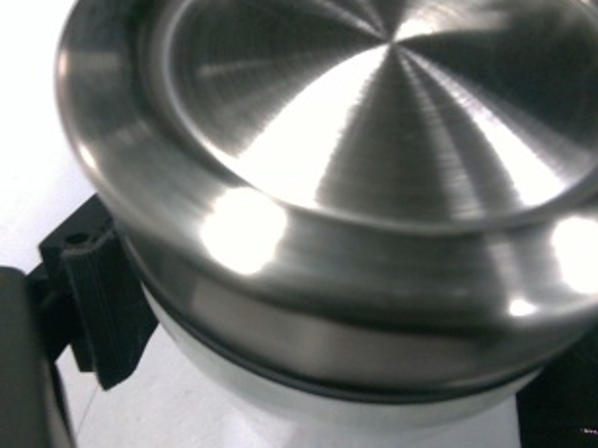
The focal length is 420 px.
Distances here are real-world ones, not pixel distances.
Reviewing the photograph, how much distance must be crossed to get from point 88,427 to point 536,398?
213 mm

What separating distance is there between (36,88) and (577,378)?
1.274 ft

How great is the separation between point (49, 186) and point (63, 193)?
11 mm

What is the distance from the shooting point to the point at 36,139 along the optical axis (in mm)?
286

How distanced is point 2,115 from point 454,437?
0.342m

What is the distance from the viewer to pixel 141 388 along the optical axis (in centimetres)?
20.3

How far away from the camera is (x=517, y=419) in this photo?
201 millimetres

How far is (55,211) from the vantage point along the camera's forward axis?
0.838ft

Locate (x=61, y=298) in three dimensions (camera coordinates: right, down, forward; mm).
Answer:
(-43, 13, 78)

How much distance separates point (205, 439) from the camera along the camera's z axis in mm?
192

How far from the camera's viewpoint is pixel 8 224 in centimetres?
24.9

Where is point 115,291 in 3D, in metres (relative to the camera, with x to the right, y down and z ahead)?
(-0.034, 0.012, 0.080)

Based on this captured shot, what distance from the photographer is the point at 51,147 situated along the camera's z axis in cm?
28.3

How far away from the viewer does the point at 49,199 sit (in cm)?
26.0

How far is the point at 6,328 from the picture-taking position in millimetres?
63

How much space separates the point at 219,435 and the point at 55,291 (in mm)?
142

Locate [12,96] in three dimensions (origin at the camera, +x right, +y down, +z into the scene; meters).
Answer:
(-0.202, -0.090, 0.308)
